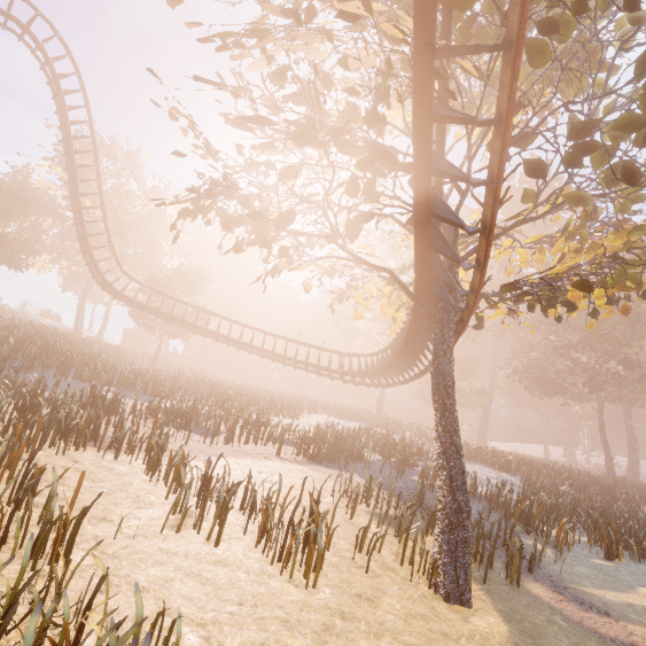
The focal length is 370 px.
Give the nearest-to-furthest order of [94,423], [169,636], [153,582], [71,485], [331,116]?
[169,636] → [153,582] → [71,485] → [331,116] → [94,423]

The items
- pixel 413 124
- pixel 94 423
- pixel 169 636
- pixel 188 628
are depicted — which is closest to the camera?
pixel 169 636

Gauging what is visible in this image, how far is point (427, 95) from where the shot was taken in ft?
19.8

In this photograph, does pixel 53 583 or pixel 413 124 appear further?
pixel 413 124

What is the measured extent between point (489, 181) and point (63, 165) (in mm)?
48248

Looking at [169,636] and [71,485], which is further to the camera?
[71,485]

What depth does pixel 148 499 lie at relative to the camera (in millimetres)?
8430

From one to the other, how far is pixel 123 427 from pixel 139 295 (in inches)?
2110

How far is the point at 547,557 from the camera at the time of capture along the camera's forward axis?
11775mm

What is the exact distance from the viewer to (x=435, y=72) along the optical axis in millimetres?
5820

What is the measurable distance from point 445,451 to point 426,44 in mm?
7763

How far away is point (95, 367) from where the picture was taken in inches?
820

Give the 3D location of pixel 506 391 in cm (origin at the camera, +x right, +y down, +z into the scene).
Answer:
(3438, 1286, 6855)

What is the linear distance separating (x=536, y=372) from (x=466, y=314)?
41.5 metres

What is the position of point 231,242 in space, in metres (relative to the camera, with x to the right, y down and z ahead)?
(-16.64, -14.60, 66.67)

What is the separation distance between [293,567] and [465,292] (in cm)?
668

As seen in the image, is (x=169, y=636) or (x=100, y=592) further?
(x=100, y=592)

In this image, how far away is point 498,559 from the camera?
10.2 meters

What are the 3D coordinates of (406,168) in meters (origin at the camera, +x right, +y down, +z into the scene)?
(1.63, -3.02, 7.10)

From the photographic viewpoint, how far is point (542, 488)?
23.9 metres

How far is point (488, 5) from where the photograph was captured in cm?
848

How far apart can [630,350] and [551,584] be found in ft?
154

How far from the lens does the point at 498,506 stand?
15.7 metres
